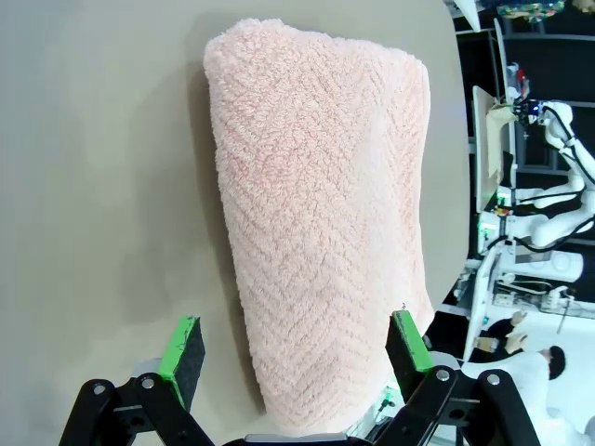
Give me the depth of the point at [509, 146]. Answer in centimetres. Round it. Just the number.
Answer: 250
Need the closer of the point at [430, 385] and the point at [194, 95] to the camera.
Answer: point at [430, 385]
Given the point at [202, 26] and the point at [528, 160], return the one closer to the camera.
Answer: point at [202, 26]
Quick one: depth of the point at [342, 236] (centimetres)? Round it. Just the number.
Answer: 18
How much is the distance from the point at [202, 26] to the point at [194, 95] (centimetres)? Round it. Just the number.
Answer: 4
Say the depth of the point at [50, 145]. Answer in centimetres. Round it. Just the number.
Answer: 11
Say how far the point at [342, 236] is from the point at [50, 145]. Answer in centimetres. Round it. Just the number.
Answer: 15
